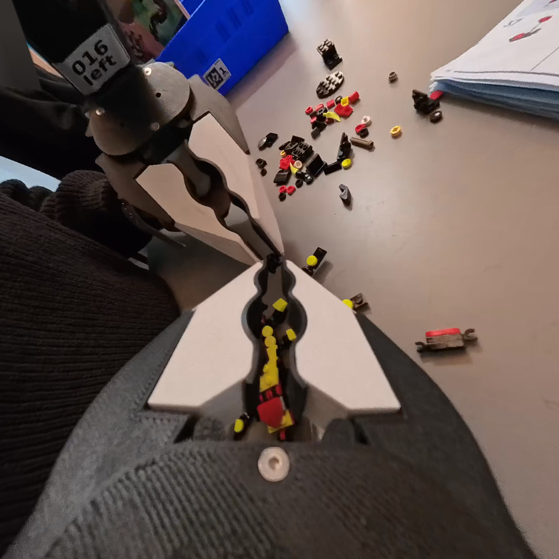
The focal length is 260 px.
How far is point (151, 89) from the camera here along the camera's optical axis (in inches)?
6.72

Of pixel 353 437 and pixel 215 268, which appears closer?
pixel 353 437

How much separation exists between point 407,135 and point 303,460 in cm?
24.0

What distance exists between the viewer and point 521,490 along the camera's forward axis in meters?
0.104

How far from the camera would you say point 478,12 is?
0.726 ft

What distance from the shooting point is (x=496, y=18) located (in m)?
0.209

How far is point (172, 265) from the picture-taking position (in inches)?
13.17

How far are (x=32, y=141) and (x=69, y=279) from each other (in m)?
1.011

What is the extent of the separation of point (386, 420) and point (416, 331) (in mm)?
103

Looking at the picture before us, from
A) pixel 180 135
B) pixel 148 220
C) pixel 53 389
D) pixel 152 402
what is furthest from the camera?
pixel 148 220

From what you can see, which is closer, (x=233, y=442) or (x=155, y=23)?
(x=233, y=442)

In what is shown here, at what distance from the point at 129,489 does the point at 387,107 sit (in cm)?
29.6

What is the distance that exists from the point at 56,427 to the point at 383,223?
0.784 ft

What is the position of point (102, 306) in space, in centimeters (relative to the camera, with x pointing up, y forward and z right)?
(-2.2, 20.8, -14.3)

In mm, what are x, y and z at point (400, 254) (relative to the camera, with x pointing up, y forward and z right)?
(16, 173, 80)

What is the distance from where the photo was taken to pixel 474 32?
215 mm

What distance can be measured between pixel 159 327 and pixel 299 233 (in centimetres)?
15.2

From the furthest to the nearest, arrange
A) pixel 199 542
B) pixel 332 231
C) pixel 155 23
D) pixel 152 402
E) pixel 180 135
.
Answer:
pixel 155 23 > pixel 332 231 > pixel 180 135 > pixel 152 402 > pixel 199 542

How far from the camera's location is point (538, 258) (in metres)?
0.132

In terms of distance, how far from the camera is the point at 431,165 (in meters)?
0.187

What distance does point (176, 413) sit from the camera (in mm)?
62

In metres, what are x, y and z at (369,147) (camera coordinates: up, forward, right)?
(0.113, 0.225, 0.077)
